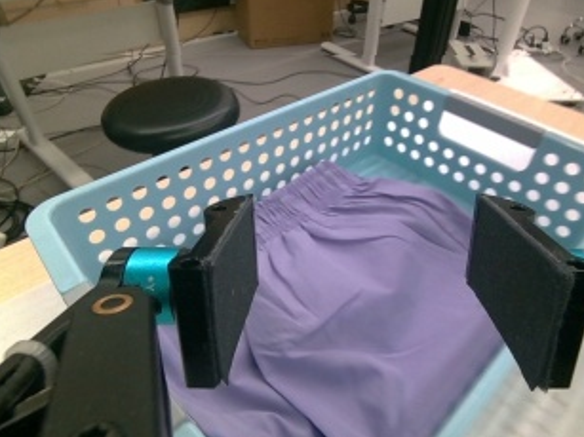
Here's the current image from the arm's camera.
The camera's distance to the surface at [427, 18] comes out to 47.8 in.
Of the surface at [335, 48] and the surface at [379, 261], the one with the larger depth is the surface at [335, 48].
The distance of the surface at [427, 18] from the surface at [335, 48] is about 50.7 in.
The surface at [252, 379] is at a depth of 8.1 in.
